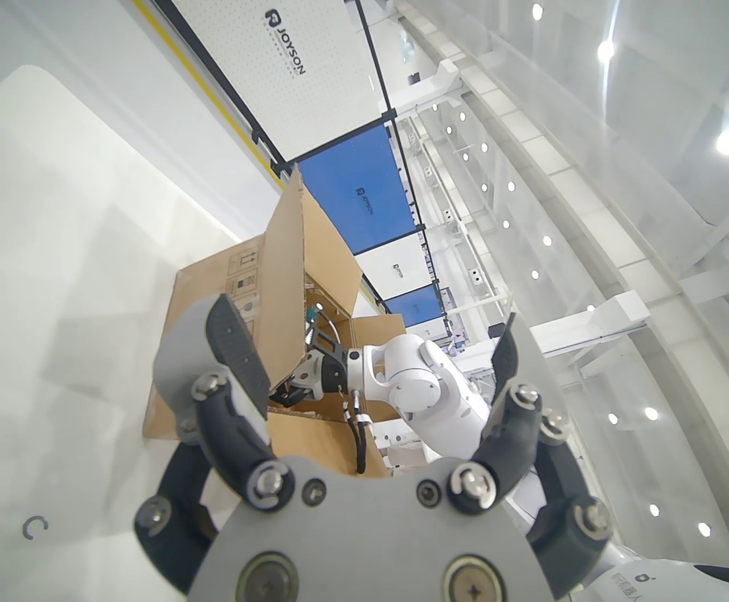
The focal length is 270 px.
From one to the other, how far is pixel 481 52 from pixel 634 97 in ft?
13.441

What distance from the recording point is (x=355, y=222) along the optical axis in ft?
10.379

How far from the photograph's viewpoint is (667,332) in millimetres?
4081

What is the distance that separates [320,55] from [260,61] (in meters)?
0.417

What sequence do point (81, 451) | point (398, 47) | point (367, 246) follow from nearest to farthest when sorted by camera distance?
1. point (81, 451)
2. point (367, 246)
3. point (398, 47)

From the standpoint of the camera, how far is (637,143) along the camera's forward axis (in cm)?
400.5

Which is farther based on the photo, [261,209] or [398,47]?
[398,47]

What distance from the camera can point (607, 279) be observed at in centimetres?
501.9

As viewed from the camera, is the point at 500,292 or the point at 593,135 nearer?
the point at 593,135

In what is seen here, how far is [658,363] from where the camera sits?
4.365m

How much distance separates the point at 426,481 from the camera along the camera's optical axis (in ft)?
0.207

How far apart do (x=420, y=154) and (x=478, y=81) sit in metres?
2.095

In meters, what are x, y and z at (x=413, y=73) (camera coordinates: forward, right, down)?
(6.781, 1.031, -5.859)

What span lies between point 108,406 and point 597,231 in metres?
6.527

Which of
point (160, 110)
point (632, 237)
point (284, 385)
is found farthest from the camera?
point (632, 237)

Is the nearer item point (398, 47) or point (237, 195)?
point (237, 195)

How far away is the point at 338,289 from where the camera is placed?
0.560 meters

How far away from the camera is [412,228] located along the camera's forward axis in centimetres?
340.5

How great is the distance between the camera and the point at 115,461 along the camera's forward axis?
0.258m

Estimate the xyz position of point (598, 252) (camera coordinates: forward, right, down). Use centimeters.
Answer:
(498.4, 427.7, -91.3)

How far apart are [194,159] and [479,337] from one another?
6.561 metres

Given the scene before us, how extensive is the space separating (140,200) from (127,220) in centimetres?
4.7

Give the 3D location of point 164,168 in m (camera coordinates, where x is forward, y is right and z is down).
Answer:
(1.236, -0.986, -0.626)
